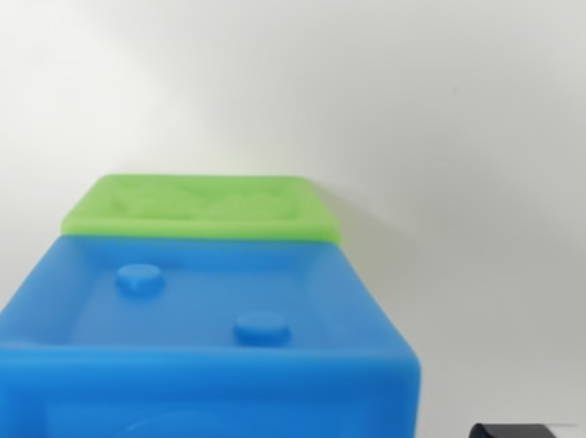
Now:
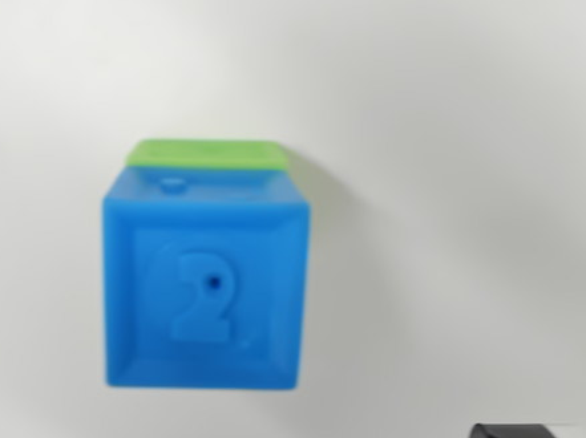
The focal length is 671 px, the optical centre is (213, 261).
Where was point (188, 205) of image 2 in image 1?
[159, 355]
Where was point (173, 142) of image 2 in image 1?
[149, 182]
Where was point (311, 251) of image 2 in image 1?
hidden
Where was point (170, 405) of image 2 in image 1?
out of view
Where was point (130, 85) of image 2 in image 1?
[84, 93]
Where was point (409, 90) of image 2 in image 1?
[515, 102]
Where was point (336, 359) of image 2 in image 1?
out of view
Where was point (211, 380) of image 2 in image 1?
out of view
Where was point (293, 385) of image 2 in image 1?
out of view
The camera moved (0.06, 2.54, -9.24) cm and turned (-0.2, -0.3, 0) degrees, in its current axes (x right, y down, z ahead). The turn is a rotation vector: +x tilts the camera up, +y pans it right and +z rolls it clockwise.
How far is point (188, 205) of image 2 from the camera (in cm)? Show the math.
In image 1: (159, 355)
Lens distortion: small
Corrected for the turn = (159, 355) rotated by (0.2, 0.3, 0) degrees = (163, 353)
Shift in y = 353 - 205 = 148 px
Pixels from centre = 353 - 261 = 92 px
Depth = (focal length * move down - pixels from centre * move ahead) / shift = (671 * 2.54 - 92 * (-9.24)) / 148 = (1704.34 - (-850.08)) / 148 = 2554.42 / 148 = 17.3 cm
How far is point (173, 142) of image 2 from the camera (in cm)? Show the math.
In image 1: (149, 182)
Lens distortion: small
Corrected for the turn = (149, 182) rotated by (0.2, 0.3, 0) degrees = (153, 180)
Shift in y = 180 - 142 = 38 px
Pixels from centre = 180 - 261 = -81 px
Depth = (focal length * move down - pixels from centre * move ahead) / shift = (671 * 2.54 - (-81) * (-9.24)) / 38 = (1704.34 - 748.44) / 38 = 955.9 / 38 = 25.2 cm
